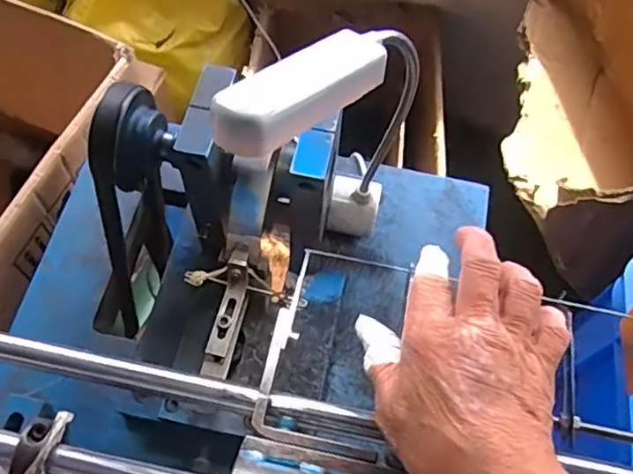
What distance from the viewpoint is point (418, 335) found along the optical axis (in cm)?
27.6

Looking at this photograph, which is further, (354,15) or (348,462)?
(354,15)

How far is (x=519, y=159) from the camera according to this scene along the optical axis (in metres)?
0.756

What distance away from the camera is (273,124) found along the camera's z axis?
0.216 metres

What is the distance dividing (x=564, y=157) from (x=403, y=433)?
693 mm

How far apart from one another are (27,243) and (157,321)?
19.7cm

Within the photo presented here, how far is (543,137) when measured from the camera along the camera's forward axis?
0.819m

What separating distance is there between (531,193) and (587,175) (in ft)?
0.782

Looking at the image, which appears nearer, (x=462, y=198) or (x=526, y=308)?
(x=526, y=308)

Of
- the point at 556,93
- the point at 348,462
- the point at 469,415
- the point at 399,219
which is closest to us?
the point at 469,415

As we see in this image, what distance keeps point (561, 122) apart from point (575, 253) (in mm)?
235

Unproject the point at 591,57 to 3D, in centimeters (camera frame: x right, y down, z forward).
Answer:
(42.0, -27.4, 94.0)

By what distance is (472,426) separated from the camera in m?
0.250

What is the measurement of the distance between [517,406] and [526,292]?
2.45 inches

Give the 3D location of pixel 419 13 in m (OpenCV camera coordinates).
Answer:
(0.182, -0.397, 1.092)

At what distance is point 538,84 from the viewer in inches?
32.66

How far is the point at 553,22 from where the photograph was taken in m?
0.879

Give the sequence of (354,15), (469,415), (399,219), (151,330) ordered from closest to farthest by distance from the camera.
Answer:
1. (469,415)
2. (151,330)
3. (399,219)
4. (354,15)

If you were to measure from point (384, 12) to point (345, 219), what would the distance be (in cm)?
78.1

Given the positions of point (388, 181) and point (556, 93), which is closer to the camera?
point (388, 181)

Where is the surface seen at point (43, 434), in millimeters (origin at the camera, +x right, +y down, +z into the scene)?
(-128, 93, 287)

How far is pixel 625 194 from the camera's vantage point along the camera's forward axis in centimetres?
61.4

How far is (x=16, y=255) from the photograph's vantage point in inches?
20.54
